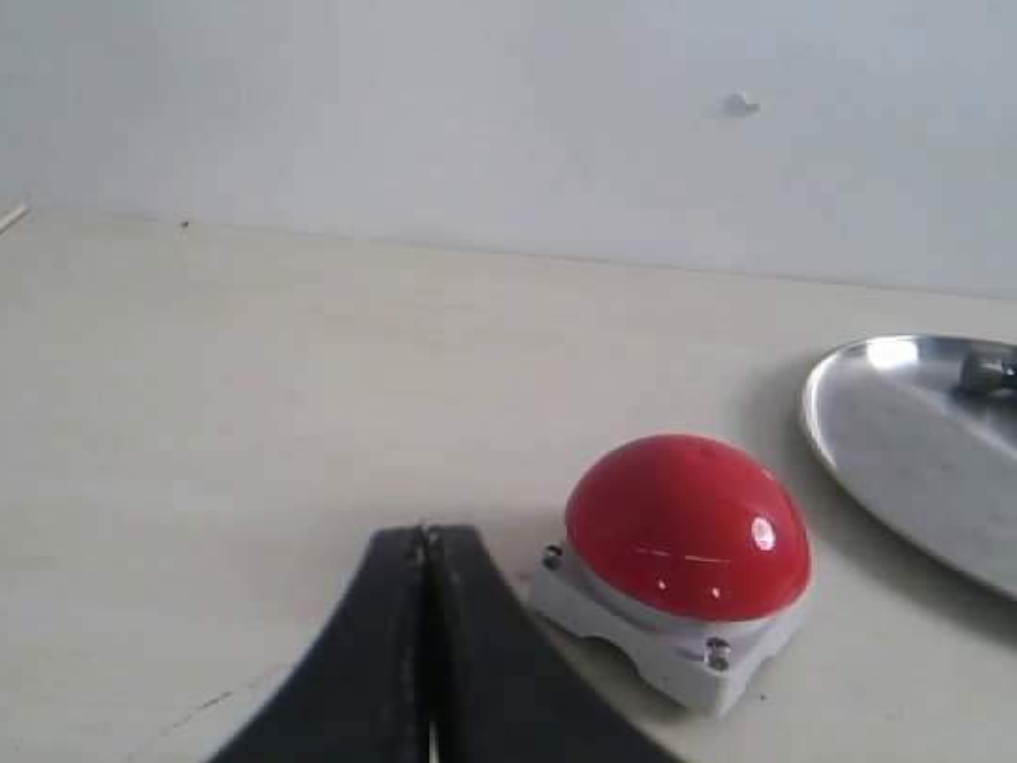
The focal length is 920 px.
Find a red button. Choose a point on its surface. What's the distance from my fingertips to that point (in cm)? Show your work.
Where the fingertips would meet: at (423, 595), depth ≈ 12.0 cm
Red button: at (675, 517), depth ≈ 32.2 cm
Ahead = object depth - fingertip depth = 32.2 - 12.0 = 20.2 cm
Right of the fingertips ≈ 9.0 cm
Down from the fingertips ≈ 2.7 cm
Distance = sqrt(ahead^2 + right^2 + down^2) = sqrt(20.2^2 + 9.0^2 + 2.7^2) = 22.3 cm
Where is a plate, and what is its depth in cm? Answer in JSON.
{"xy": [918, 447], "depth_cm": 50.1}
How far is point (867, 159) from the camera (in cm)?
63.8
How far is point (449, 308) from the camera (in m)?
0.627
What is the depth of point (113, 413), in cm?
49.9
